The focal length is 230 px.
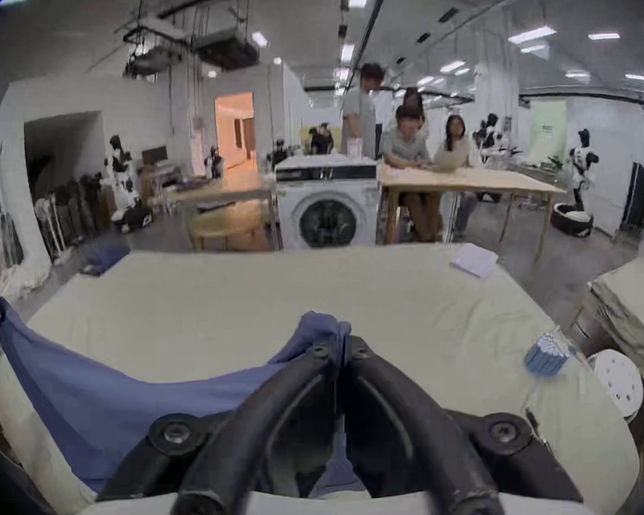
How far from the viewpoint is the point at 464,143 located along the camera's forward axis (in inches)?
71.62

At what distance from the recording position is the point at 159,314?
0.60 metres

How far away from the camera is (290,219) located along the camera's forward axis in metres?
1.37

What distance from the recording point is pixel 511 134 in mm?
4051

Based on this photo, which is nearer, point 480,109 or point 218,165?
point 218,165

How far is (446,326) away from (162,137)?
6631 mm

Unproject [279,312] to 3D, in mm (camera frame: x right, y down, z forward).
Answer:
(-116, 152, 618)

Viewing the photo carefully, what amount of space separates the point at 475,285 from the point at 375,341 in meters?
0.40

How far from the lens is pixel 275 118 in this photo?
17.014 feet

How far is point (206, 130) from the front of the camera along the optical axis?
17.125 feet

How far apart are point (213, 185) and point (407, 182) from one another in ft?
4.36

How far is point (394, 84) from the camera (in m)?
6.46

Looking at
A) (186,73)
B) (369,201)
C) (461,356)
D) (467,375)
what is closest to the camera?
(467,375)

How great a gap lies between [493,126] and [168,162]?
273.38 inches

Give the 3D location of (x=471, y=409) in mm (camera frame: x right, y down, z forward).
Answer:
(271, 296, 315)

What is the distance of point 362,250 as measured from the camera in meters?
0.91

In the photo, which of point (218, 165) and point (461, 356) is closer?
point (461, 356)

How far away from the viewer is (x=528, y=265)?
1608 millimetres

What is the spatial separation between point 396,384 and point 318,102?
863.7cm

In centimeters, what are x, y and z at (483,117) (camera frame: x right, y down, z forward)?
(419.8, -359.7, 429.8)

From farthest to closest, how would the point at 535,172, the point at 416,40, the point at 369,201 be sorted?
1. the point at 416,40
2. the point at 535,172
3. the point at 369,201

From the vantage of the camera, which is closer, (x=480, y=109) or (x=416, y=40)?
(x=480, y=109)

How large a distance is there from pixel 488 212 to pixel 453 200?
1320 millimetres
